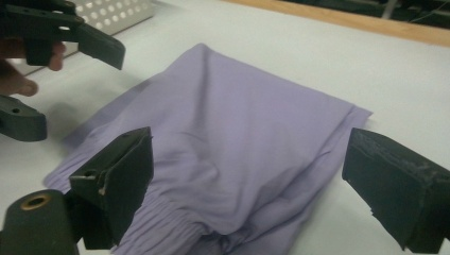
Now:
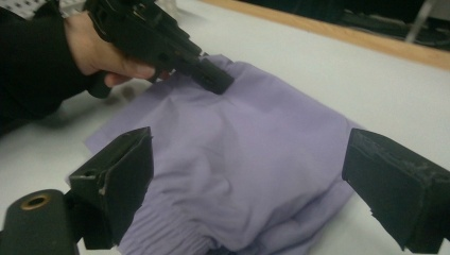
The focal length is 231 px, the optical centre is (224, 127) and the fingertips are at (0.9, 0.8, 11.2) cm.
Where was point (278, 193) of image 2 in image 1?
[265, 172]
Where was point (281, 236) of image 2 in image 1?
[272, 214]
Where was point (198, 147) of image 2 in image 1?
[182, 135]
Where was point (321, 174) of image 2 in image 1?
[307, 149]
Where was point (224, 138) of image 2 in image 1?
[206, 124]
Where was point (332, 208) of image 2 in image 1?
[320, 181]
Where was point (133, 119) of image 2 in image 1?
[109, 113]
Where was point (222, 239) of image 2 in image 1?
[213, 224]
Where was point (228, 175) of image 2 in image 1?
[215, 161]
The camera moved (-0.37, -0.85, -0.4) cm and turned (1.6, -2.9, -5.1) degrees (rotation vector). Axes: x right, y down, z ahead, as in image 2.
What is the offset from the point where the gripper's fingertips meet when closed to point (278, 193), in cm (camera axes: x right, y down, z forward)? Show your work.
In image 1: (265, 172)
Lens distortion: small
Without the rotation = (265, 172) rotated by (-1.6, 2.9, 5.1) degrees = (273, 183)
Parallax in y = 183 - 193 = -10 px
Pixels from centre = 183 - 127 = 56 px
Depth = (focal length · move down - pixels from centre · move ahead) / parallax = (231 · (-0.85) - 56 · (-0.4)) / (-10) = (-196.35 - (-22.4)) / (-10) = -173.95 / (-10) = 17.4 cm
Right of the camera = (x - centre x) · depth / focal length = (278 - 224) · 17.4 / 231 = 4.1 cm
Down from the camera = (y - centre y) · depth / focal length = (193 - 127) · 17.4 / 231 = 5.0 cm
Offset = (right, down, depth) - fingertips = (4.1, 5.0, 17.4) - (0.9, 0.8, 11.2) = (3.2, 4.2, 6.2) cm
Between the fingers? no
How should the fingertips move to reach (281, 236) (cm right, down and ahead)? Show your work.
In image 1: (272, 214)
Lens distortion: small
Without the rotation = (272, 214) rotated by (-1.6, 2.9, 5.1) degrees = (276, 227)
Parallax in y = 227 - 236 = -9 px, too small to triangulate
Depth by eye ≈ 15.0 cm
Right of the camera = (x - centre x) · depth / focal length = (281 - 224) · 15.0 / 231 = 3.7 cm
Down from the camera = (y - centre y) · depth / focal length = (236 - 127) · 15.0 / 231 = 7.1 cm
Offset = (right, down, depth) - fingertips = (3.7, 7.1, 15.0) - (0.9, 0.8, 11.2) = (2.8, 6.3, 3.8) cm
Between the fingers? no
